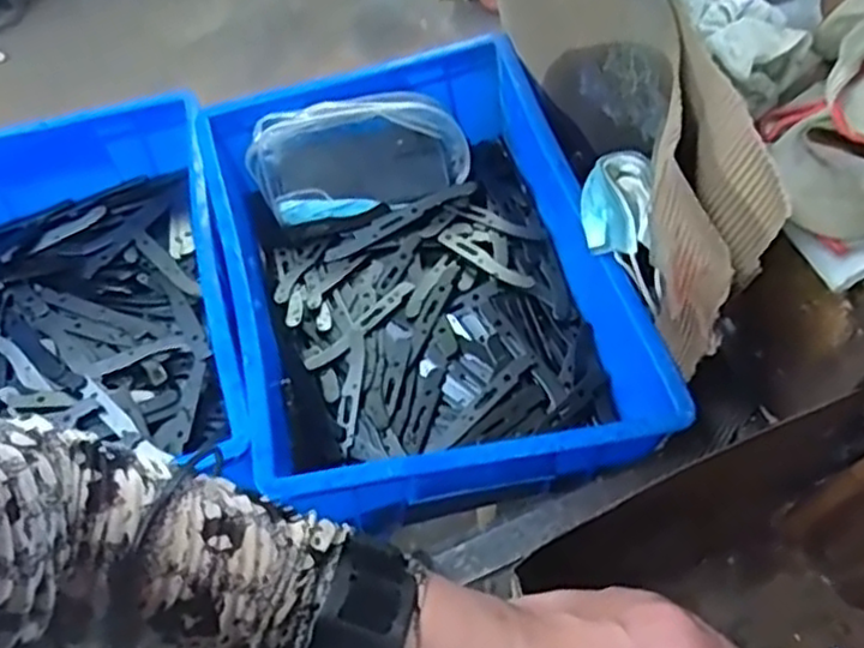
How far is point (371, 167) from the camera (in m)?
0.731
